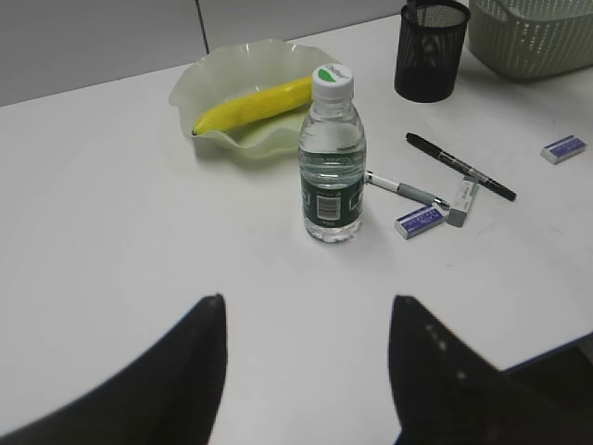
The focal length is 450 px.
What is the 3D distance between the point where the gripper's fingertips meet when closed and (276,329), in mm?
277

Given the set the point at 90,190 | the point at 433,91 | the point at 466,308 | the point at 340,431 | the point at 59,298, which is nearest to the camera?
the point at 340,431

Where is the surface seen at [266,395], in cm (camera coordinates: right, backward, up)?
(-2.3, -35.1, -14.5)

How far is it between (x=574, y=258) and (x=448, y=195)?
0.126 m

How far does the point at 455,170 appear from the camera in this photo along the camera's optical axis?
0.505m

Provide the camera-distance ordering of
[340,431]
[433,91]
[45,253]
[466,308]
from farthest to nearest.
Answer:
[433,91] > [45,253] > [466,308] > [340,431]

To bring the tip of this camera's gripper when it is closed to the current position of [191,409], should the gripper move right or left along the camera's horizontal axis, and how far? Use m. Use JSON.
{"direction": "left", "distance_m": 0.023}

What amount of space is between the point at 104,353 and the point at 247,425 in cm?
13.7

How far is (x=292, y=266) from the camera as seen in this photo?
16.93 inches

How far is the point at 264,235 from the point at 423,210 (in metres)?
0.161

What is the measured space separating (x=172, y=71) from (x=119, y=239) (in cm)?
32.1

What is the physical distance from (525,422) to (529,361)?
0.340m

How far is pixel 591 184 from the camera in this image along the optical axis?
1.570 ft

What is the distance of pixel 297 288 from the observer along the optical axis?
1.356 feet

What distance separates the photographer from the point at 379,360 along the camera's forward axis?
0.365 metres

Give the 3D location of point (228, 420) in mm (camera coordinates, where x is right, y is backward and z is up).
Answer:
(-51, -340, -159)

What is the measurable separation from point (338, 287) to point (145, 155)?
0.296 meters

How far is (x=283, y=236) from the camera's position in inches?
17.94

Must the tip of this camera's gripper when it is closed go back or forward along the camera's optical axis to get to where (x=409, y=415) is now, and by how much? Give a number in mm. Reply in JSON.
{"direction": "back", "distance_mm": 18}

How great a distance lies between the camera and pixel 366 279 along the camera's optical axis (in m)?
0.416

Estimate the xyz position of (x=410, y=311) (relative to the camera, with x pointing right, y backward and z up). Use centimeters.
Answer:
(2.7, -10.6, -2.4)

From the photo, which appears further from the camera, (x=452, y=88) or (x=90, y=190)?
(x=452, y=88)

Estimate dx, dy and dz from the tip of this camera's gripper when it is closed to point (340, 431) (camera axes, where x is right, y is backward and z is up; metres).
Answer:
(0.029, -0.211, -0.127)

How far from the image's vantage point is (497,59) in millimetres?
614

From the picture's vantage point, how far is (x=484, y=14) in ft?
1.978

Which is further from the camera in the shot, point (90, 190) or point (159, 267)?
point (90, 190)

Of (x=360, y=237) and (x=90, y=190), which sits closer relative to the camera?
(x=360, y=237)
